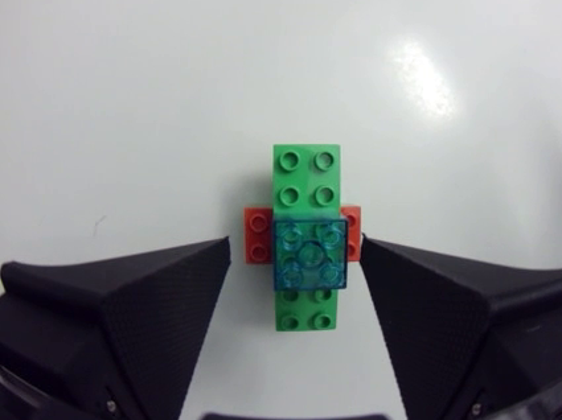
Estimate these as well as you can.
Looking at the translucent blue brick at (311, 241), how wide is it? About 2.8 centimeters.
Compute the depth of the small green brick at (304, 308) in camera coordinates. About 13.5 centimeters.
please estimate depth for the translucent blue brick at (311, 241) About 11.1 centimeters.
